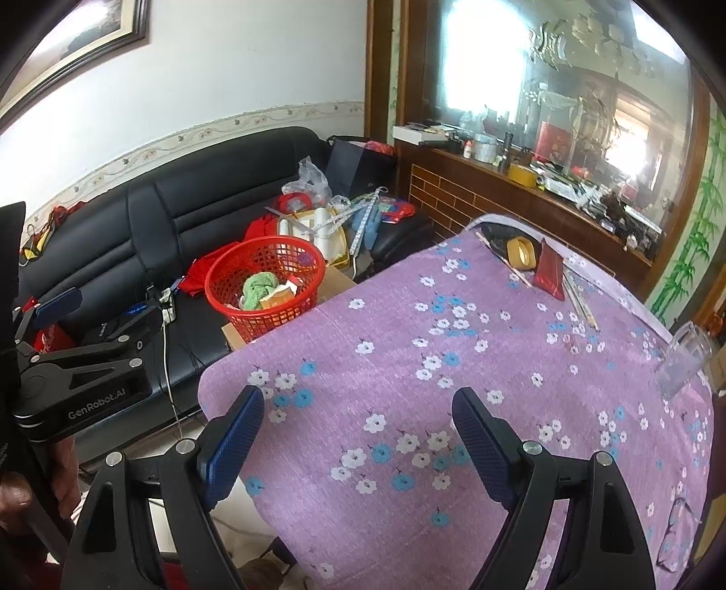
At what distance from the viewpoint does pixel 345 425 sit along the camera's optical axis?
0.302 metres

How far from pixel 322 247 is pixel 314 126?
0.934m

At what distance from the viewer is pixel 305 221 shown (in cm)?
107.3

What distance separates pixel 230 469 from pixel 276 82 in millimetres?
1658

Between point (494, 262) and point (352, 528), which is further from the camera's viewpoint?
point (494, 262)

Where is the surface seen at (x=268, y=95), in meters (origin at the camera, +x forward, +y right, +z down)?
(1.080, -0.473, -1.151)

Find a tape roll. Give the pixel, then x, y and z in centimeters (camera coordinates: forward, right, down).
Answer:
[521, 252], at (50.4, 34.2, -12.8)

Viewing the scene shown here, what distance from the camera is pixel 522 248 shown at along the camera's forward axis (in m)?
0.506

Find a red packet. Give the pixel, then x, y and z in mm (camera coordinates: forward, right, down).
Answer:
[550, 269], at (496, 419, -96)

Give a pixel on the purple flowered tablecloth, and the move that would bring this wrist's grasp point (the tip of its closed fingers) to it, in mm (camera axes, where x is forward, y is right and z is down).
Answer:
[454,363], offset (235, 131, 33)

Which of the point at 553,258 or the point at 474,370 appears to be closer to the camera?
the point at 474,370

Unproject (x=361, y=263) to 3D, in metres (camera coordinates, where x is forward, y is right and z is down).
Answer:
(0.989, 0.012, -0.181)

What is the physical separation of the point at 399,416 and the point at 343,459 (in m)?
0.084

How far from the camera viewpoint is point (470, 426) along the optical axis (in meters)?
0.098

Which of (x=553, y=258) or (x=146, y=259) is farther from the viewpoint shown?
(x=146, y=259)

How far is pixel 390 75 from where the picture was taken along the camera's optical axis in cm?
108.6

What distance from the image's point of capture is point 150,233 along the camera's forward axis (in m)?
0.891

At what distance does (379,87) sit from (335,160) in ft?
1.781

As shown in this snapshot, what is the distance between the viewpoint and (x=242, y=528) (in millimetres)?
712

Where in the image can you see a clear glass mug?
(685, 359)

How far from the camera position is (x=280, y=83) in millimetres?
1069
